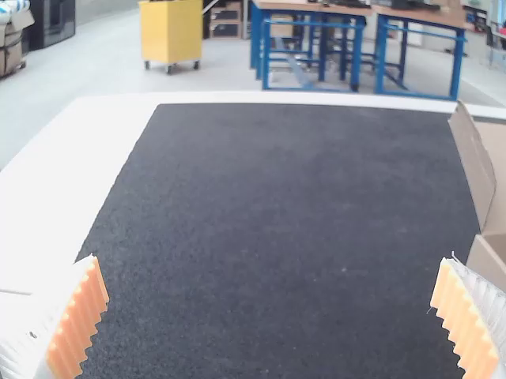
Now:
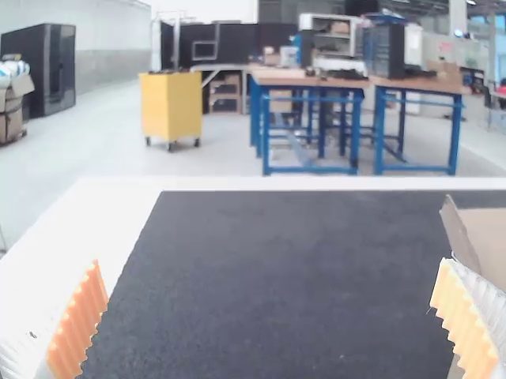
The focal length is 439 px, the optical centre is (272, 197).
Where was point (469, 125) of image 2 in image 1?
[470, 61]
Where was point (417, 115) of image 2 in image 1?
[418, 47]
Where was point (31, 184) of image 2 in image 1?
[29, 113]
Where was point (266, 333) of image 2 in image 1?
[264, 242]
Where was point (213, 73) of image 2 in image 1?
[214, 1]
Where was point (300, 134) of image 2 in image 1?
[301, 58]
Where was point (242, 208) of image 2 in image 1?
[241, 120]
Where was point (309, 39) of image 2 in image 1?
out of view
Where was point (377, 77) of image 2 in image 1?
[380, 6]
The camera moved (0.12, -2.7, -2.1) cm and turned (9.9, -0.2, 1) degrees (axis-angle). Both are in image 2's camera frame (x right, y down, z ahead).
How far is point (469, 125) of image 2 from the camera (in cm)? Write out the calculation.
In image 1: (470, 61)
Lens distortion: too large to triangulate
Estimated depth ≈ 757.9 cm
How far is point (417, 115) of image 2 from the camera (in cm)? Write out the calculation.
In image 1: (418, 47)
Lens distortion: too large to triangulate
Estimated depth ≈ 764.8 cm
